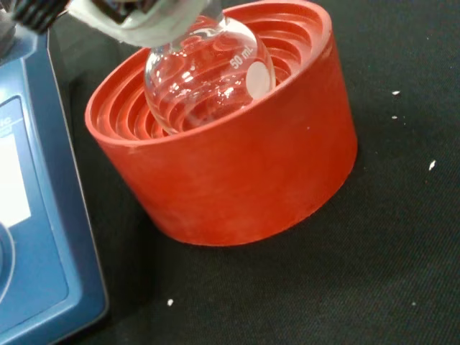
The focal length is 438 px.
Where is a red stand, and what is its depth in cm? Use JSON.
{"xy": [230, 159], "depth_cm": 13.0}
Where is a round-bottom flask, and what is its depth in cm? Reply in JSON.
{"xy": [207, 71], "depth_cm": 14.6}
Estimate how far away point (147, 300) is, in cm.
14.8
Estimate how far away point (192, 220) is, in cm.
14.9
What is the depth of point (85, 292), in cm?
12.7
